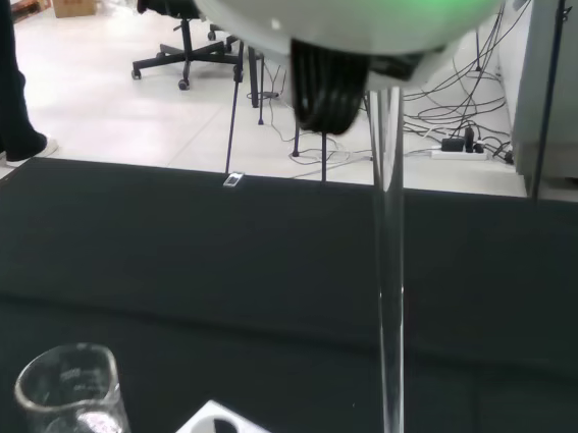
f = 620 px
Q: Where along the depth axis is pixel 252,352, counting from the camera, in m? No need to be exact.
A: 0.60m.
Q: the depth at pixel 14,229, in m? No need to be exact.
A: 0.82m.
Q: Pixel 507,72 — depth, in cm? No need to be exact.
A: 330cm.
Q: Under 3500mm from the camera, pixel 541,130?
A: Yes.
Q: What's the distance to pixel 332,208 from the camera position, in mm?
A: 838mm.
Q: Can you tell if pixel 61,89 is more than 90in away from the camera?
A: Yes.
